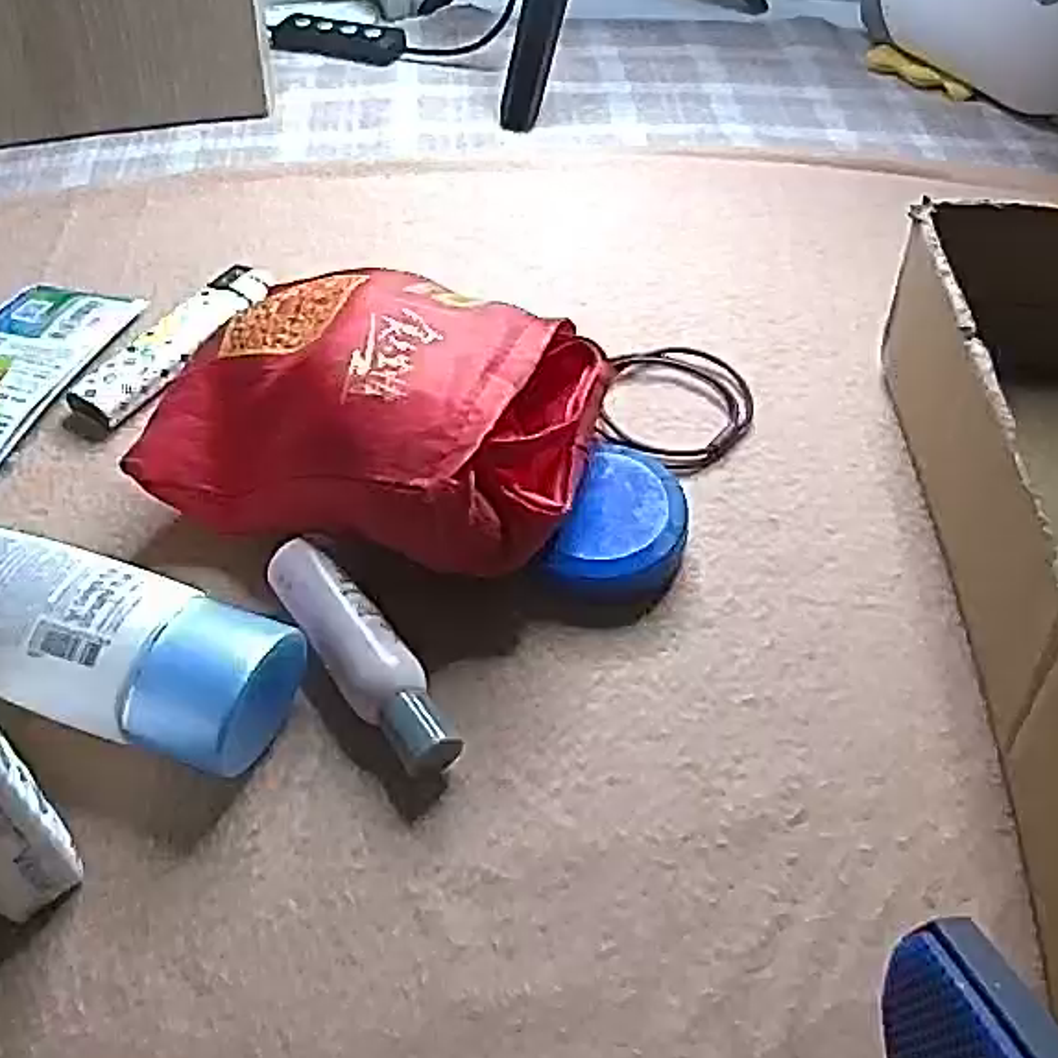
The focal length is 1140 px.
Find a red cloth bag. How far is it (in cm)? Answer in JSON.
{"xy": [381, 416], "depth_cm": 28.5}
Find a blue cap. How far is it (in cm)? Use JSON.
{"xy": [224, 691], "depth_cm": 26.1}
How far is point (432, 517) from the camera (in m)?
0.28
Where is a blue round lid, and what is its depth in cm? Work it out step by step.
Location: (615, 519)
Endpoints: (578, 620), (661, 465)
Size in pixels = sqrt((661 - 578)**2 + (620 - 465)**2) = 176 px
Real size ~ 4.9 cm
Depth = focal length * real size / size in pixels = 1140 * 4.9 / 176 = 31.7 cm
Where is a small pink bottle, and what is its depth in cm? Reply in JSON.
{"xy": [359, 650], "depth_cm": 27.8}
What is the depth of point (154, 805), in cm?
27.7
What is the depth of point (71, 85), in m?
0.48
